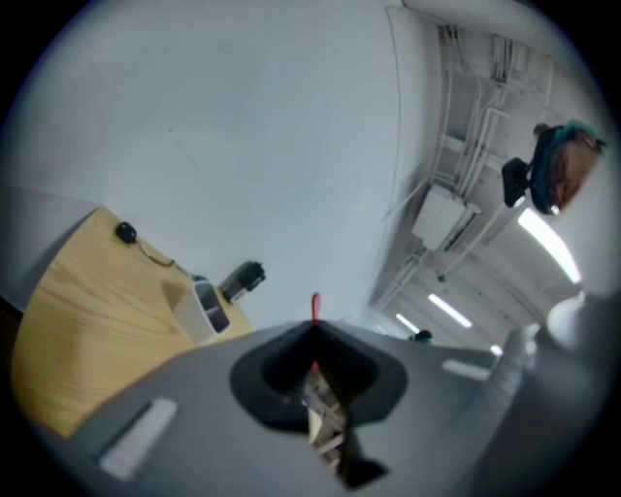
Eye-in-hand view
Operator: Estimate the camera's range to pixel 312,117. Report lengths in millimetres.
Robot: Roughly 407 mm from the viewpoint.
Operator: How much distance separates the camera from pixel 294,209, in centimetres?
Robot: Around 59.3 cm.
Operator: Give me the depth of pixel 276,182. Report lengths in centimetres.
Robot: Maybe 46.9 cm.
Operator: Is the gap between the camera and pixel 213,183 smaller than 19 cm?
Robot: no
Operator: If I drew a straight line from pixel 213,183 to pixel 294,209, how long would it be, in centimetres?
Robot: About 32.1 cm, straight-line.
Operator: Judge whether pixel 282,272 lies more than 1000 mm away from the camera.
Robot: no
